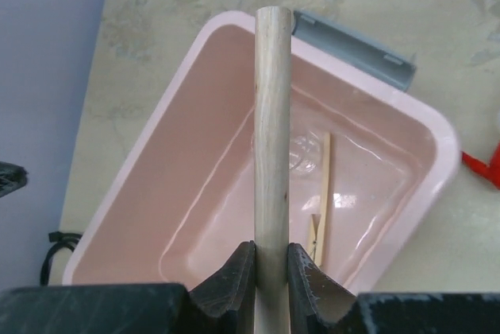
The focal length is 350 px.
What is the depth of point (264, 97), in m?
0.122
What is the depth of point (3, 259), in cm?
47.8
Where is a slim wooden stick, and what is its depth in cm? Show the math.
Position in the image: (273, 17)
Endpoints: (255, 179), (288, 179)
Apparent size = 288 − 255 = 33 px
Physical size ≈ 1.2 cm
Distance = focal length × physical size / apparent size = 350 × 1.2 / 33 = 12.7 cm
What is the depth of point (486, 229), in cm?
30.8
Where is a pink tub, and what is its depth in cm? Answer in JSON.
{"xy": [172, 221], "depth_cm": 36.9}
